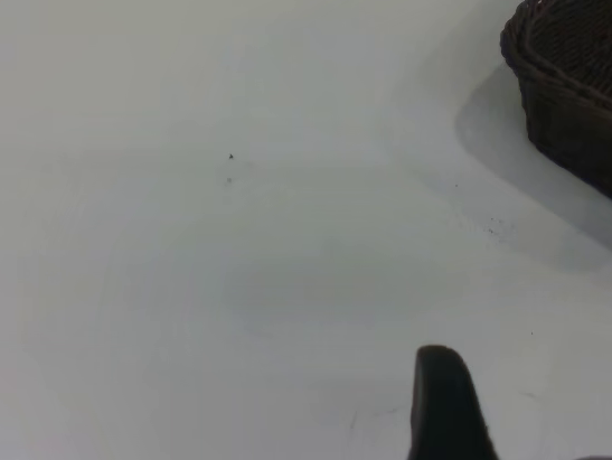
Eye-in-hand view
As for the spot at pixel (436,411) and the spot at pixel (339,309), the farther away is the spot at pixel (339,309).
The vector from the spot at pixel (339,309) to the spot at pixel (564,351) has a length of 5.7 inches.
The spot at pixel (404,249) lies at roughly 18.4 inches from the camera.
